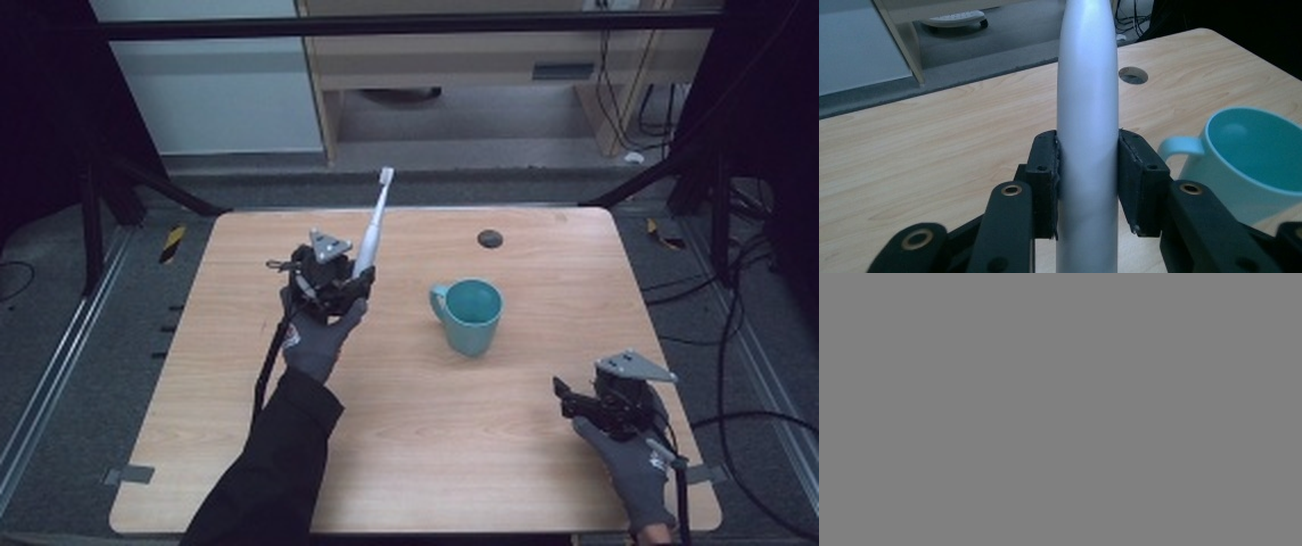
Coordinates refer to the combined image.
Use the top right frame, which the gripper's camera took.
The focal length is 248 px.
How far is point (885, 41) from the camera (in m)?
1.15
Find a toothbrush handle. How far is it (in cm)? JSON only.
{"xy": [1087, 141], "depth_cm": 9.1}
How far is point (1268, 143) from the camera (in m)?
0.23
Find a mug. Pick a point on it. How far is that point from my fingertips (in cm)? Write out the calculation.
Where the fingertips would meet: pixel (1081, 152), depth ≈ 11.4 cm
Mug: pixel (1246, 165), depth ≈ 24.6 cm
Forward = object depth − fingertip depth = 24.6 − 11.4 = 13.2 cm
Right of the fingertips ≈ 17.7 cm
Down from the fingertips ≈ 2.1 cm
Straight-line distance = √(forward² + right² + down²) = √(13.2² + 17.7² + 2.1²) = 22.2 cm
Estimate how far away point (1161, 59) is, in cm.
44.2
